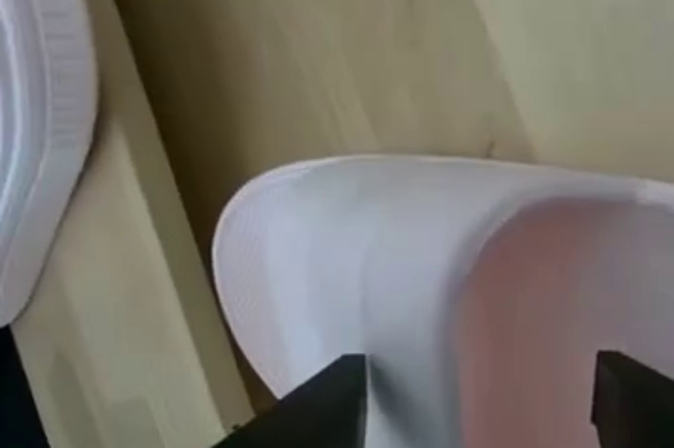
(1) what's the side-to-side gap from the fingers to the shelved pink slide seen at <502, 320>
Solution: right: 1 centimetre
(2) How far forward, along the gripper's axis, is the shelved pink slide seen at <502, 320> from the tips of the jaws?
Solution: about 4 centimetres
